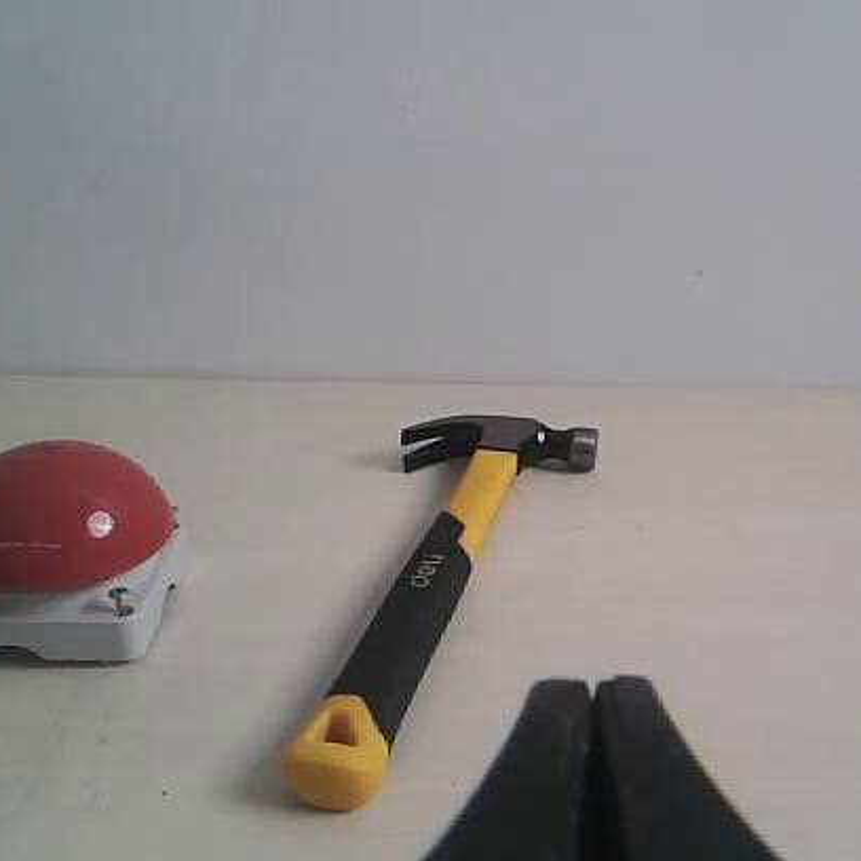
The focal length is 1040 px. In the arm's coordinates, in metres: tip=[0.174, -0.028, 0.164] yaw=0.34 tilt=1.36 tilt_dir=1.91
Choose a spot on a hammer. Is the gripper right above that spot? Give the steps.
Hammer: pixel (421, 594)
Going straight down, the gripper lands: below the image
Error right in the image ≈ -0.059 m
Error up in the image ≈ 0.247 m
Image right, in the arm's axes = (cos(yaw), sin(yaw)) = (cos(0.34), sin(0.34)) = (0.943, 0.333)
Image up, in the arm's axes = (-sin(yaw), cos(yaw)) = (-0.333, 0.943)
Move = error right × image right + error up × image up = -0.059 × (0.943, 0.333) + 0.247 × (-0.333, 0.943) = (-0.138, 0.213) m
New position = tip + move = (0.174, -0.028) + (-0.138, 0.213) = (0.036, 0.185) m
Length of the move = √((-0.138)² + 0.213²) = 0.254 m
Lined up (within 0.02 m)? 0.254 ≥ 0.02, so no
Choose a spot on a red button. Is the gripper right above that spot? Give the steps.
Red button: pixel (55, 518)
Going straight down, the gripper lands: below the image
Error right in the image ≈ -0.196 m
Error up in the image ≈ 0.246 m
Image right, in the arm's axes = (cos(yaw), sin(yaw)) = (cos(0.34), sin(0.34)) = (0.943, 0.333)
Image up, in the arm's axes = (-sin(yaw), cos(yaw)) = (-0.333, 0.943)
Move = error right × image right + error up × image up = -0.196 × (0.943, 0.333) + 0.246 × (-0.333, 0.943) = (-0.267, 0.167) m
New position = tip + move = (0.174, -0.028) + (-0.267, 0.167) = (-0.093, 0.139) m
Length of the move = √((-0.267)² + 0.167²) = 0.315 m
Lined up (within 0.02 m)? 0.315 ≥ 0.02, so no
